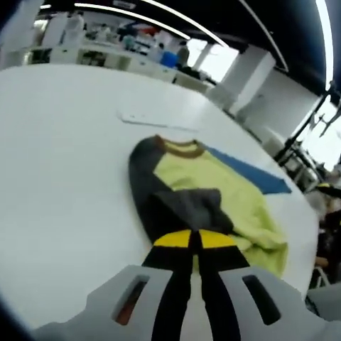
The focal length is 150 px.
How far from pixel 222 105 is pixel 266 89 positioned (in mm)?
2705

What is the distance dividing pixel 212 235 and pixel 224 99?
2772 mm

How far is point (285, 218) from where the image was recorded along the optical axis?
12.75 inches

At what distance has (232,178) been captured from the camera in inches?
13.57

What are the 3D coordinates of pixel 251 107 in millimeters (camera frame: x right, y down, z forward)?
(2534, -2051, 3998)

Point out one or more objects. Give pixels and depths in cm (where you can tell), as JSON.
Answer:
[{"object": "dark grey sleeve", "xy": [188, 209]}, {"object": "yellow-green shirt", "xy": [223, 186]}, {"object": "brown collar", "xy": [181, 147], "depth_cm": 34.6}, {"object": "blue template", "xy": [255, 174], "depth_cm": 43.2}, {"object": "white table", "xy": [45, 163]}]

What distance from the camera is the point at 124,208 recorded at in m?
0.193

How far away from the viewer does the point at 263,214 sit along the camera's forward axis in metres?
0.264

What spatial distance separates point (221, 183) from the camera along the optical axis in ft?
1.019

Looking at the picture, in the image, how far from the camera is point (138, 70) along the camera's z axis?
1818mm

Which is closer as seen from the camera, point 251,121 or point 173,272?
point 173,272

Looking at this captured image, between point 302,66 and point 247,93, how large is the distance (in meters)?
2.047

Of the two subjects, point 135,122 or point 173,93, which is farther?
point 173,93

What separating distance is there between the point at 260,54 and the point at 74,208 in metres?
4.875

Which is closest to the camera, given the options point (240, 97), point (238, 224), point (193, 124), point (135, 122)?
point (238, 224)

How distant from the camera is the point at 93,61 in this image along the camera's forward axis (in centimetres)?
297.7

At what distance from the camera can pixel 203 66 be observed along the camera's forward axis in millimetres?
4715

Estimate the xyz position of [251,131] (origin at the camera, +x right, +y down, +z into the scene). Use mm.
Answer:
(2452, -1193, 4019)
